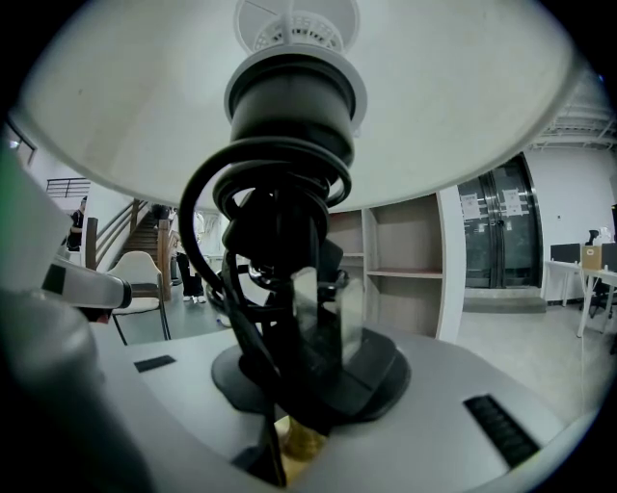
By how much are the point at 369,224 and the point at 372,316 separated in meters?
0.359

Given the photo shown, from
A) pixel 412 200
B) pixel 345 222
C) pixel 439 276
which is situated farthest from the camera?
pixel 345 222

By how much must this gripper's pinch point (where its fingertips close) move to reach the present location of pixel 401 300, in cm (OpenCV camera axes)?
(36.1, 16.5, 38.9)

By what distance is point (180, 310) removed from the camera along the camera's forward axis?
4.876ft

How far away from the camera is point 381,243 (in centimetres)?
57.0

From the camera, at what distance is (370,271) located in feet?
1.624

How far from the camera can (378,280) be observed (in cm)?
55.2

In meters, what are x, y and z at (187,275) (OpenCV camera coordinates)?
(-1.738, 0.432, 1.669)

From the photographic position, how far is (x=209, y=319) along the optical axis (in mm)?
1422

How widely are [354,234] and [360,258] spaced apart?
0.118 m

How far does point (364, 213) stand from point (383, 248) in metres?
0.177

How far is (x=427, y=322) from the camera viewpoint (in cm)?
41.1

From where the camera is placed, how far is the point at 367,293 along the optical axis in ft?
1.613

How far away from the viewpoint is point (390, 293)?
1.734 ft

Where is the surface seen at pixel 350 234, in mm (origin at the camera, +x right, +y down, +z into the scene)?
(191, -52, 686)

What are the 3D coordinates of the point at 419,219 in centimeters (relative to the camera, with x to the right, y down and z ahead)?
(39.9, -9.6, 45.6)

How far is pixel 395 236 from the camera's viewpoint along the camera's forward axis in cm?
52.7

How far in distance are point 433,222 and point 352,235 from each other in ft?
1.143

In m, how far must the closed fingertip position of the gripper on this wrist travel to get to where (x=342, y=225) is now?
0.654

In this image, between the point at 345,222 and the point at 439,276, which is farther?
the point at 345,222

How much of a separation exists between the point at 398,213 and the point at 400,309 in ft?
1.249

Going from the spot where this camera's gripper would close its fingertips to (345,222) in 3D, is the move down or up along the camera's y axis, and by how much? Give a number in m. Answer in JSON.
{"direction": "up", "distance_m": 0.164}

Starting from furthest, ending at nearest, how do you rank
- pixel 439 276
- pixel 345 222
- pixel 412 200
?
1. pixel 345 222
2. pixel 412 200
3. pixel 439 276

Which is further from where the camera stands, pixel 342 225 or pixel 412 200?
pixel 342 225

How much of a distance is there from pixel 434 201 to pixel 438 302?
1.165 feet
